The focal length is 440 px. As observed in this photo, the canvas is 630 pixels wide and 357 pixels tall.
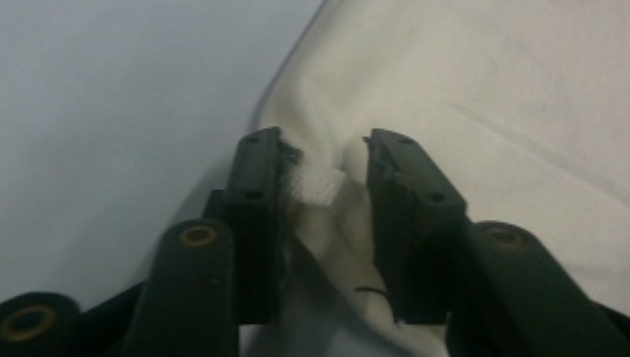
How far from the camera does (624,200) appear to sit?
4.76 inches

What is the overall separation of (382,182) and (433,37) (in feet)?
0.208

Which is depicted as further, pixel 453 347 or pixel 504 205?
pixel 504 205

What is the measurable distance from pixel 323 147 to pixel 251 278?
0.032 meters

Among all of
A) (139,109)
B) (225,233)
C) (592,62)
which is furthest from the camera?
(592,62)

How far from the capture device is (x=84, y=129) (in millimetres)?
107

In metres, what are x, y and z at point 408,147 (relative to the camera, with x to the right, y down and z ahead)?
(0.018, -0.006, 0.089)

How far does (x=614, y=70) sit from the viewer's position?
134mm

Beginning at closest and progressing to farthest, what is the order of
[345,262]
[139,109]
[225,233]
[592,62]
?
[225,233], [345,262], [139,109], [592,62]

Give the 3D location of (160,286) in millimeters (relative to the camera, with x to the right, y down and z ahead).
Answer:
(-21, 15, 59)

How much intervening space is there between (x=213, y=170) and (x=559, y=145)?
0.304 ft

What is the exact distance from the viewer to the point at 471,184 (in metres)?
0.115

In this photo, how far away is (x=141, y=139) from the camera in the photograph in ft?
0.355

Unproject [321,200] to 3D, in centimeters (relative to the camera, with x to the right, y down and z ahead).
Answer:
(0.1, 0.4, 9.0)

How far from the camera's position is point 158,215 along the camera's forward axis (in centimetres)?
10.3

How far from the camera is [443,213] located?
73 millimetres

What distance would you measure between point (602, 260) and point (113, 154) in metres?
0.124

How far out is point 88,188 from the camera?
0.103 metres

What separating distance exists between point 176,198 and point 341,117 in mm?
44

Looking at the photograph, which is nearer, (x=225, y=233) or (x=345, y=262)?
(x=225, y=233)

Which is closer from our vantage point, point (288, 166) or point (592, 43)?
point (288, 166)

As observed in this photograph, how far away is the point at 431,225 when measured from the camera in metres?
0.074

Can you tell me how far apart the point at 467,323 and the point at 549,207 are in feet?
0.198
